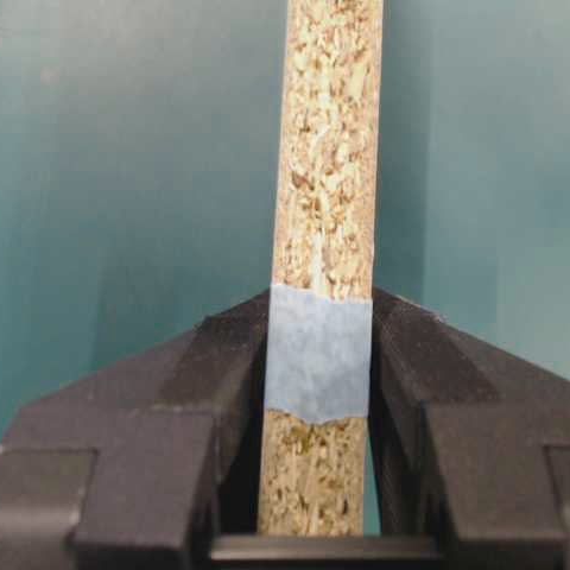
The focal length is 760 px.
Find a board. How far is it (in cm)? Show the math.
Position in the image: (329, 156)
Endpoints: (272, 265), (372, 269)
Size in the image = √((372 - 272)² + (269 - 265)²) = 100 px
Real size ≈ 1.4 cm
Distance from the camera = focal length · real size / size in the image = 760 · 1.4 / 100 = 10.6 cm
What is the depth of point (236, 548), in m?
0.068
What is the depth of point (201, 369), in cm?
9.3
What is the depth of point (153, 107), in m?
0.137
